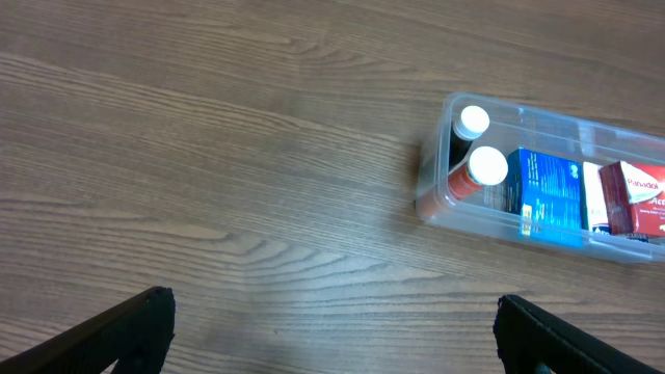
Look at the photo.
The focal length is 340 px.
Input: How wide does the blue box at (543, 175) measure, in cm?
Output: It measures about 8.6 centimeters.
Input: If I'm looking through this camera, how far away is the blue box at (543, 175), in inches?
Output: 16.3 inches, roughly.
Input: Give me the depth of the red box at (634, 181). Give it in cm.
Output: Estimated at 38.5 centimeters.
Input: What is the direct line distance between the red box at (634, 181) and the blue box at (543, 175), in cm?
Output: About 9.2 centimeters apart.
